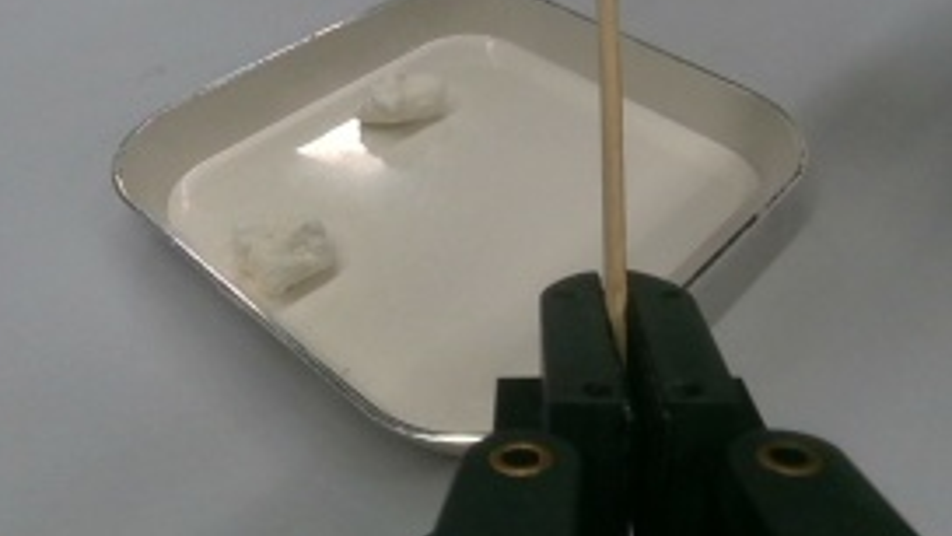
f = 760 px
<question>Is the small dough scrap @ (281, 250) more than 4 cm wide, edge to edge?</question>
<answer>no</answer>
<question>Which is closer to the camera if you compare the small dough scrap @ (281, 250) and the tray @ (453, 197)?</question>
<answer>The small dough scrap is the nearer one.</answer>
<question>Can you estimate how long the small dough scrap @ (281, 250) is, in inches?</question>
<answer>It measures roughly 0.9 in.</answer>
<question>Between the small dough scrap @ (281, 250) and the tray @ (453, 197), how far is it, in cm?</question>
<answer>Around 5.3 cm, point to point.</answer>
